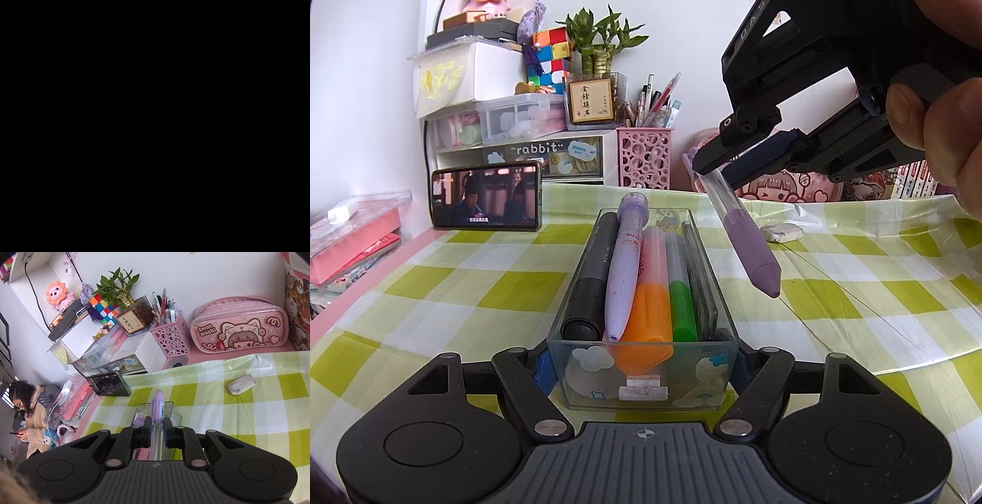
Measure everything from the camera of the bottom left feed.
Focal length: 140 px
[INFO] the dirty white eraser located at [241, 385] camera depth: 21.4 centimeters.
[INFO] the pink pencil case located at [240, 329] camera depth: 22.8 centimeters.
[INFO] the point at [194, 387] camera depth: 27.7 centimeters.
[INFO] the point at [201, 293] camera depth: 27.5 centimeters.
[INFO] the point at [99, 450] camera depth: 6.8 centimeters.
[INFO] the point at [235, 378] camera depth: 23.9 centimeters.
